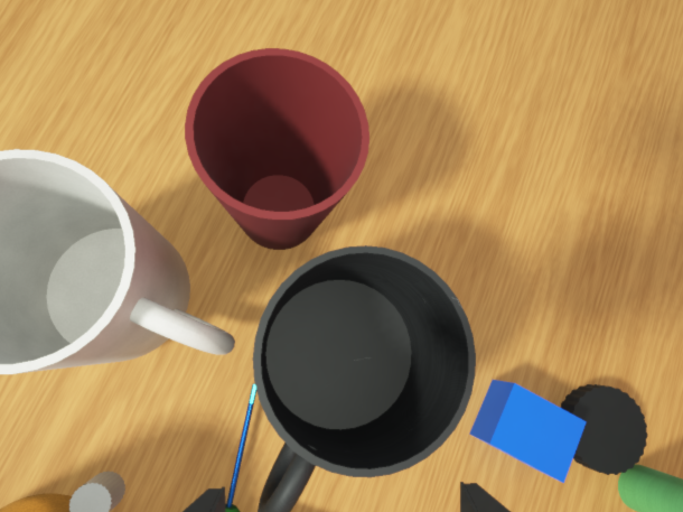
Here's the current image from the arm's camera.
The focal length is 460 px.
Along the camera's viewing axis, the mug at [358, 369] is 26.2 centimeters out.
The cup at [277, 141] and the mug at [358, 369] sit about 13.3 centimeters from each other.
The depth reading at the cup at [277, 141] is 24.0 centimeters.
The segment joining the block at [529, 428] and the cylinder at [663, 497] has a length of 7.8 centimeters.
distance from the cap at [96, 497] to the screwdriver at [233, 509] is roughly 6.4 centimeters
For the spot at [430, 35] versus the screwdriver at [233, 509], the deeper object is the spot at [430, 35].
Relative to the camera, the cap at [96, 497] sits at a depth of 21.8 centimeters.
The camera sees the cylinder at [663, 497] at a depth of 24.1 centimeters.
